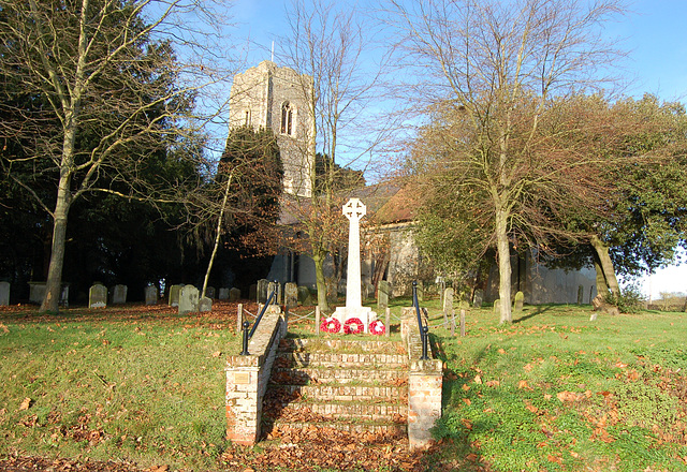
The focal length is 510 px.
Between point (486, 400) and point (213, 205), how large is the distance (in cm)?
1104

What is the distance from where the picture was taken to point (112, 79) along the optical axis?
15.2 metres

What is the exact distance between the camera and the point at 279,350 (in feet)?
31.0

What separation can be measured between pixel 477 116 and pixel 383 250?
10.1 meters

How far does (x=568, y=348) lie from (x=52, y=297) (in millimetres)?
13438

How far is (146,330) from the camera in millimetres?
11359

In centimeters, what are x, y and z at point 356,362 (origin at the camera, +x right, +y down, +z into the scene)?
(24, 226, 915)

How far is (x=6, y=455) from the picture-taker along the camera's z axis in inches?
279

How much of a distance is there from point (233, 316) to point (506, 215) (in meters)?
8.63

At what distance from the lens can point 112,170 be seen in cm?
1927

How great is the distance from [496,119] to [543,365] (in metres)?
7.95

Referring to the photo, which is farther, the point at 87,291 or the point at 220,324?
the point at 87,291

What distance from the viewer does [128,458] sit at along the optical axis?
692 cm

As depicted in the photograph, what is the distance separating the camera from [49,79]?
50.9 ft

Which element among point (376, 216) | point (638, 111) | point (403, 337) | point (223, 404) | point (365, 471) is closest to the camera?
point (365, 471)

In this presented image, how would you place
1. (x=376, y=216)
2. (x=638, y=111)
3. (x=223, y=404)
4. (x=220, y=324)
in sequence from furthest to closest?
(x=376, y=216) → (x=638, y=111) → (x=220, y=324) → (x=223, y=404)

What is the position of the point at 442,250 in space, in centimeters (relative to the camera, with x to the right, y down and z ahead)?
(404, 59, 2072)

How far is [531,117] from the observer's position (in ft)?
47.8

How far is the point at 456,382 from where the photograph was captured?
27.2 feet

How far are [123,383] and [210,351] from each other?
1.64m

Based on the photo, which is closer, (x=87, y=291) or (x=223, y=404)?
(x=223, y=404)

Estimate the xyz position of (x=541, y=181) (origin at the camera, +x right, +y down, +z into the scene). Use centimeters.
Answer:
(583, -160, 1502)
